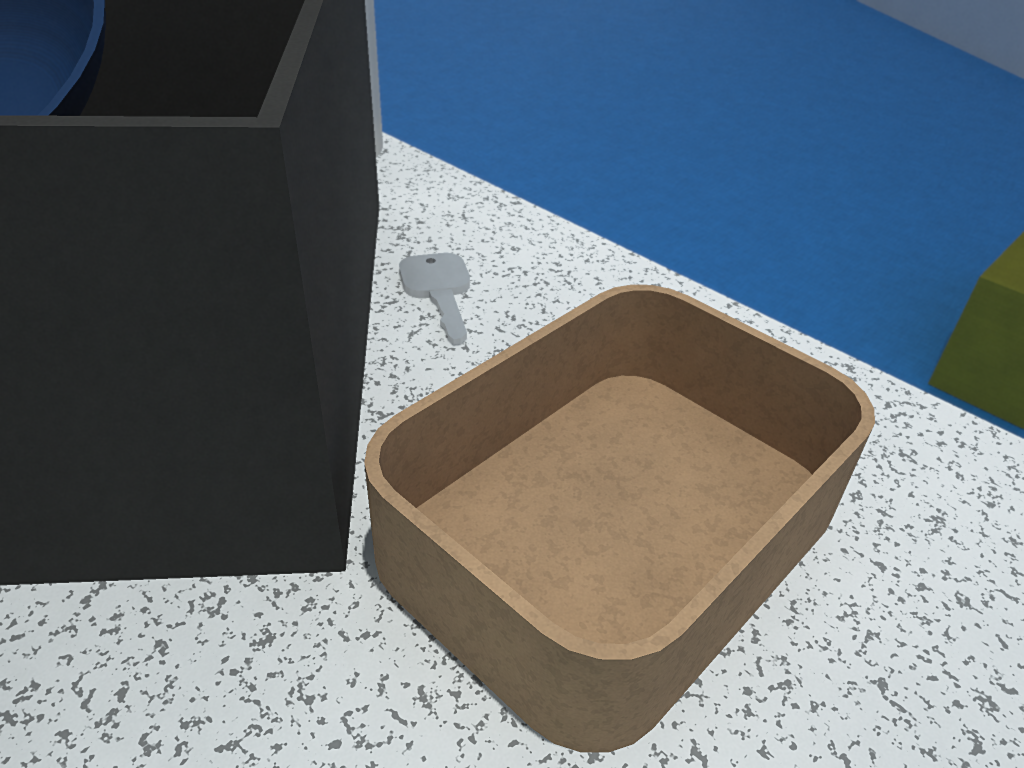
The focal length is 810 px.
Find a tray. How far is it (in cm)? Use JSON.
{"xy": [610, 504], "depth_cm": 23.0}
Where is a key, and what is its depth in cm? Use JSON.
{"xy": [438, 286], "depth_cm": 31.0}
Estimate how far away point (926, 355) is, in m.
1.637
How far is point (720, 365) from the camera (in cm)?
25.0
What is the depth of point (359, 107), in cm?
27.8
